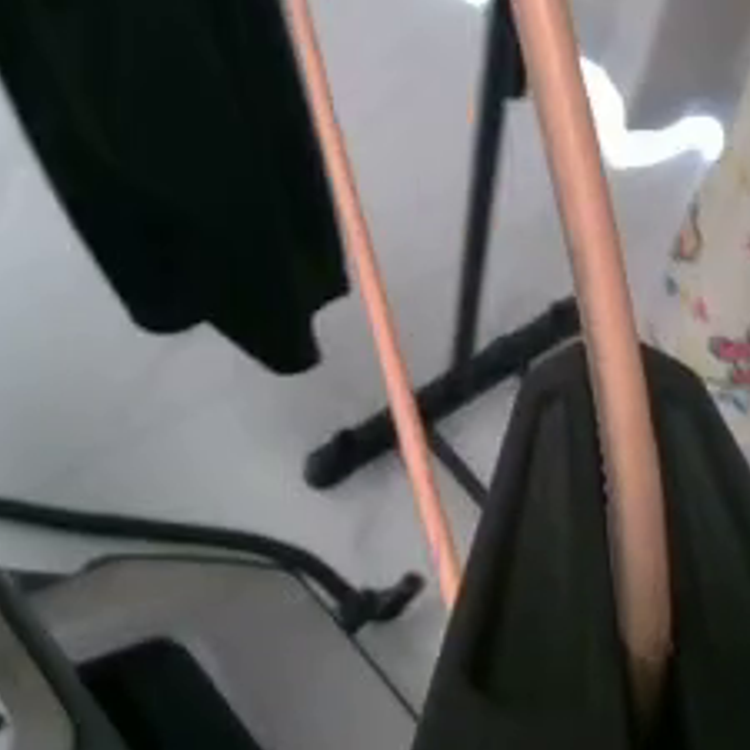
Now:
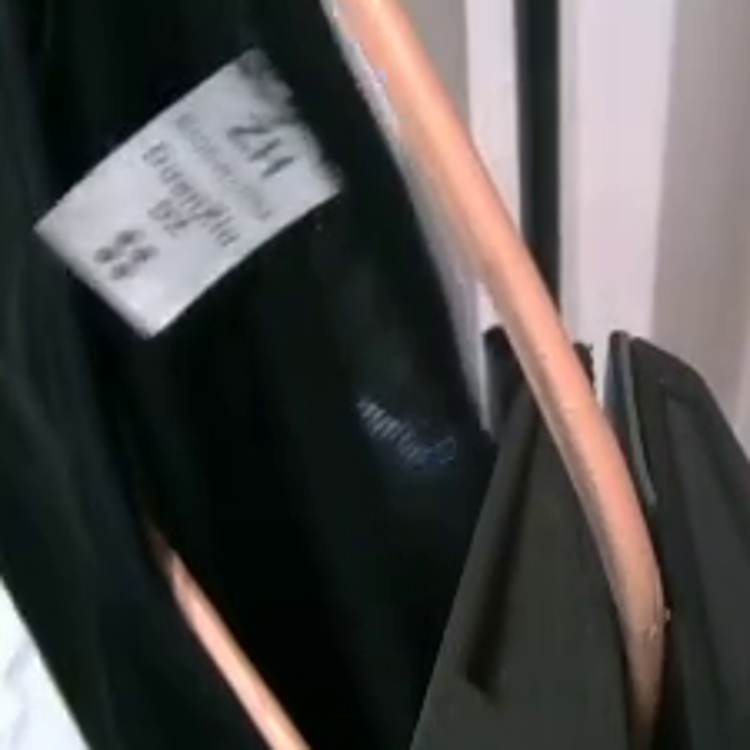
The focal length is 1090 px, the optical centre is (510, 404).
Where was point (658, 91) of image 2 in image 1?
out of view
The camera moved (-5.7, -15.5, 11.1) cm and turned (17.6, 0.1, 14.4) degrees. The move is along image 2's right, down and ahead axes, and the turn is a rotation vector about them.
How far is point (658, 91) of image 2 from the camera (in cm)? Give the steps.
Match in image 1: out of view, so can't triangulate
Depth ~ 97.5 cm
